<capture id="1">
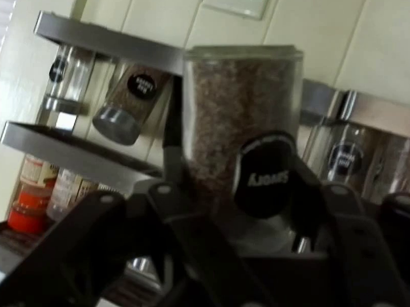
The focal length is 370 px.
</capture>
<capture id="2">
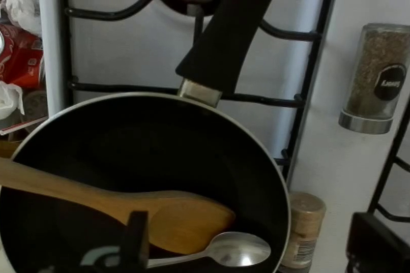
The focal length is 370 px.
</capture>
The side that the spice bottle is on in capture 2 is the right.
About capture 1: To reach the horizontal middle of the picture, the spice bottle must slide right.
